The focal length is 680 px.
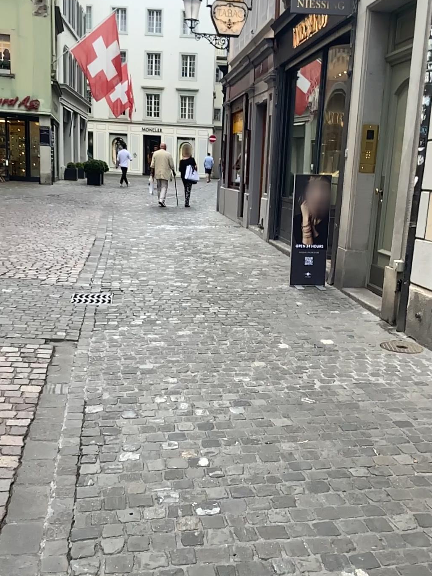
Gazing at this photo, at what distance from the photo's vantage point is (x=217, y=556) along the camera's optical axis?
2.35 meters

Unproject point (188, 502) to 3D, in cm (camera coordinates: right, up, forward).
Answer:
(-11, -88, 275)

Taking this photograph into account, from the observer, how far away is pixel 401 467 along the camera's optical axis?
122 inches

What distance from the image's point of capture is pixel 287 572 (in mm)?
2267

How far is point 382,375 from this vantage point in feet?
14.3

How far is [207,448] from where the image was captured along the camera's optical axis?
10.7 feet

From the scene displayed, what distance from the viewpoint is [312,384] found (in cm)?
416

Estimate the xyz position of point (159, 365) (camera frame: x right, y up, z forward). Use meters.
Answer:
(-0.37, -0.51, 4.43)

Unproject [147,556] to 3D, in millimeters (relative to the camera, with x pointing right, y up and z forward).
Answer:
(-243, -943, 2344)

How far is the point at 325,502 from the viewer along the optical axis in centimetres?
276

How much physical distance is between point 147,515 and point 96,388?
1478 mm

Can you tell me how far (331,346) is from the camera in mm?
4921

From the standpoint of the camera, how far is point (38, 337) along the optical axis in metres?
4.93
